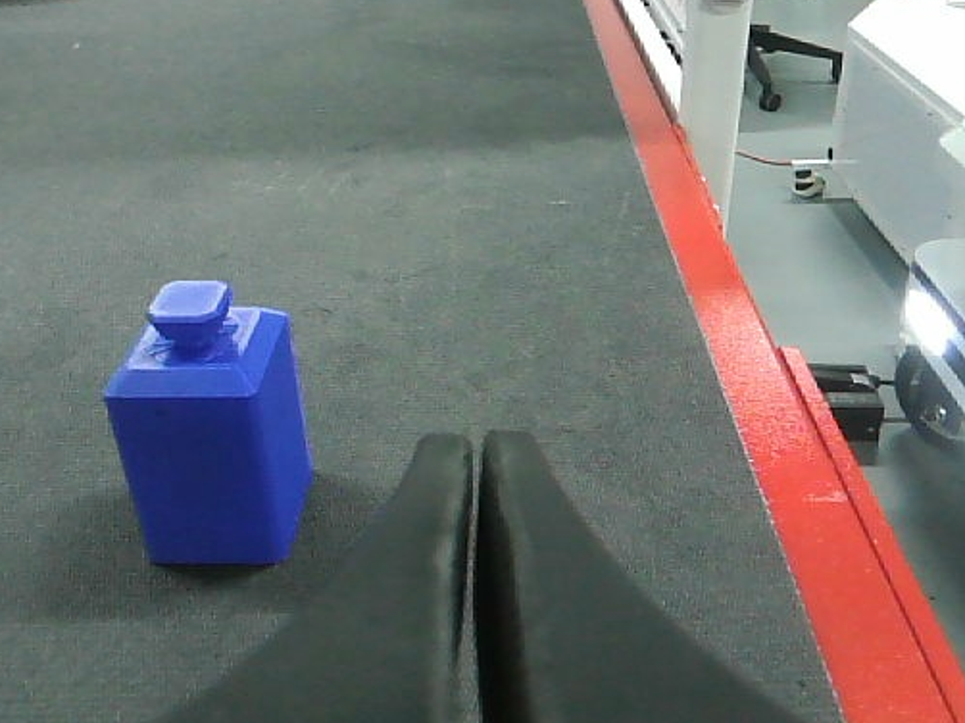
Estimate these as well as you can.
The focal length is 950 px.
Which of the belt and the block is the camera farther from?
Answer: The farther one is the belt.
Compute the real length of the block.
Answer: Approximately 91 millimetres.
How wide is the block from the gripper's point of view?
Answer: Just about 59 millimetres.
